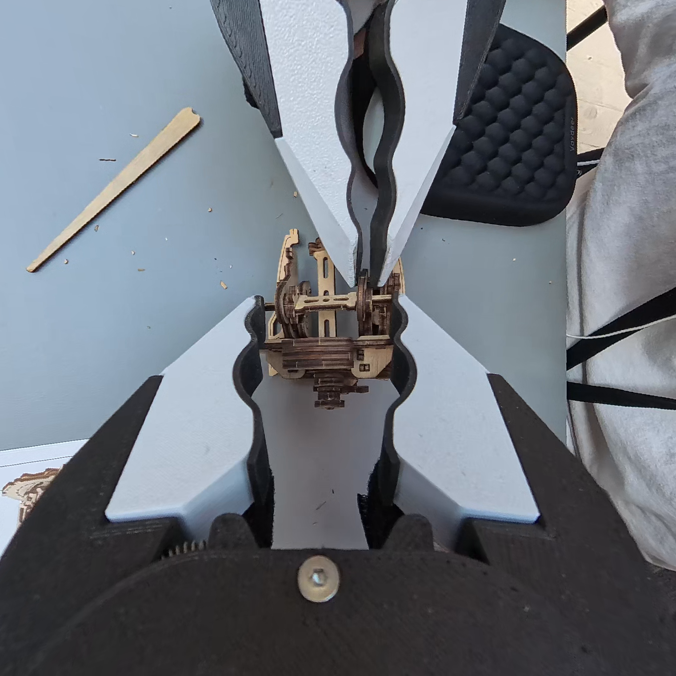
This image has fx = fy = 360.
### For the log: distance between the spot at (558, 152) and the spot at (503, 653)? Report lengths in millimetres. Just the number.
307

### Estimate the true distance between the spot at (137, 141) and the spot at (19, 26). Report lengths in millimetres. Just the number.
58

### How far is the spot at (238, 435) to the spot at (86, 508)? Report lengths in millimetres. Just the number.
28

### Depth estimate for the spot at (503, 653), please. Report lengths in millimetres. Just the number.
45

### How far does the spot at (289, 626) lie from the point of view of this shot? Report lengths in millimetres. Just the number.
47

